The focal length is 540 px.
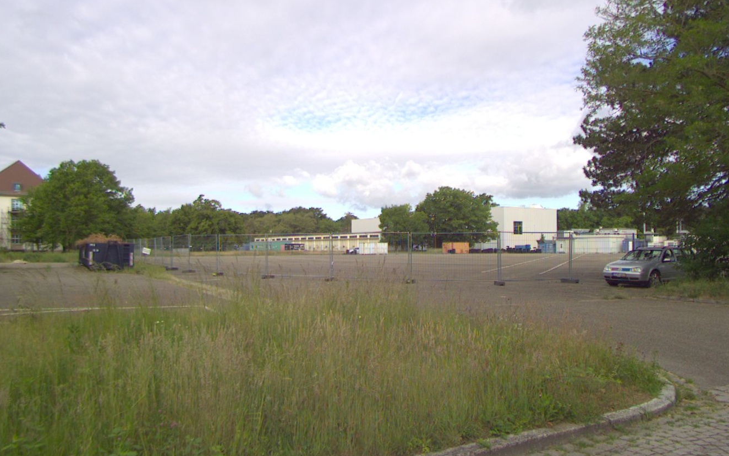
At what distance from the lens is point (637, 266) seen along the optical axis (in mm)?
19715

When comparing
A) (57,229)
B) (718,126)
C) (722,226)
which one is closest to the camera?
(718,126)

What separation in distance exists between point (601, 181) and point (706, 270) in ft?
24.1

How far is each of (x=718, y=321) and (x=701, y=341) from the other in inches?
94.7

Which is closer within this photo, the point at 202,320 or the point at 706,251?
the point at 202,320

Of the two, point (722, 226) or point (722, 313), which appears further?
point (722, 226)

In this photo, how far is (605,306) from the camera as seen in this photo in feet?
42.5

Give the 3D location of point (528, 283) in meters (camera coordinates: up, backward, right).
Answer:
(-1.94, -19.90, 5.91)

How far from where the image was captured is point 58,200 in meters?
68.8

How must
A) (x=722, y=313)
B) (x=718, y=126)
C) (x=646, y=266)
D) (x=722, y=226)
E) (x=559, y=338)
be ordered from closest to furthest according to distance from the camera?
(x=559, y=338) → (x=722, y=313) → (x=718, y=126) → (x=722, y=226) → (x=646, y=266)

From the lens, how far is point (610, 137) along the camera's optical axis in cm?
2439

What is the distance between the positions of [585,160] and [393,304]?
20.2 m

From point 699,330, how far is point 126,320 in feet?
30.5

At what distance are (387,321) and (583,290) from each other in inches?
515

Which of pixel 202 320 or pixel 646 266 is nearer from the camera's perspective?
pixel 202 320

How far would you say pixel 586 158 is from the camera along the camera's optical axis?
25.3m

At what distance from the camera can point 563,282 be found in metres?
20.4

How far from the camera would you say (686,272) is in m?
18.6

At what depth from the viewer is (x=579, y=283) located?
1999cm

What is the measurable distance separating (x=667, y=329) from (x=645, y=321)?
74 cm

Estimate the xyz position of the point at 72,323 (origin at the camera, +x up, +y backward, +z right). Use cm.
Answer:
(-114, -660, -364)

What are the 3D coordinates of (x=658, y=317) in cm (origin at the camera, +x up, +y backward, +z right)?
(-172, -1104, 584)

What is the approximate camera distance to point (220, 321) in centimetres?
698
